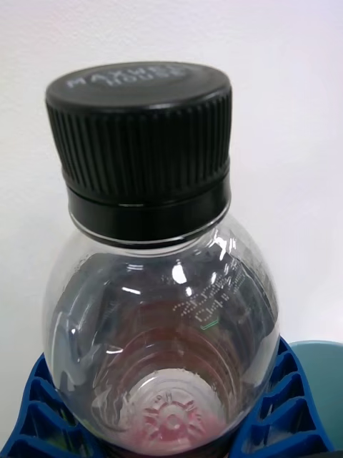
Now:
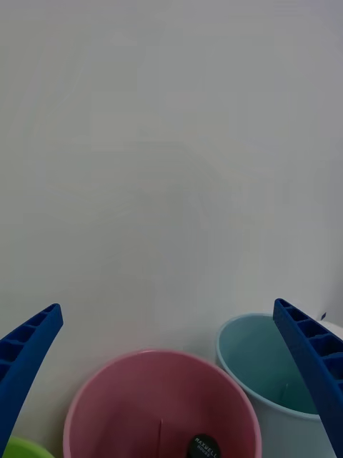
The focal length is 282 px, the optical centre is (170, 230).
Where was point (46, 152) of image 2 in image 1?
out of view
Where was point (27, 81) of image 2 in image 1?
out of view
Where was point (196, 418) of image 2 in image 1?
out of view
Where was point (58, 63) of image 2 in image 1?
out of view
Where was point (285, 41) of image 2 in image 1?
out of view
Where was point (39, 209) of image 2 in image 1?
out of view
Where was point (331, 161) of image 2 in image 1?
out of view
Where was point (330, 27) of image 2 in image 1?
out of view
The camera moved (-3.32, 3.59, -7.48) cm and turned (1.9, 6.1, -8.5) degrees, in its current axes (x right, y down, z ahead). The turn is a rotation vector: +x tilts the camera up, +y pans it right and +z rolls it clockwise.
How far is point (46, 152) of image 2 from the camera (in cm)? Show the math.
Same point in image 1: out of view, so can't triangulate
Depth ≈ 21.1 cm
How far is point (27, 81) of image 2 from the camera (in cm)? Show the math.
Same point in image 1: out of view, so can't triangulate
Depth ≈ 19.1 cm
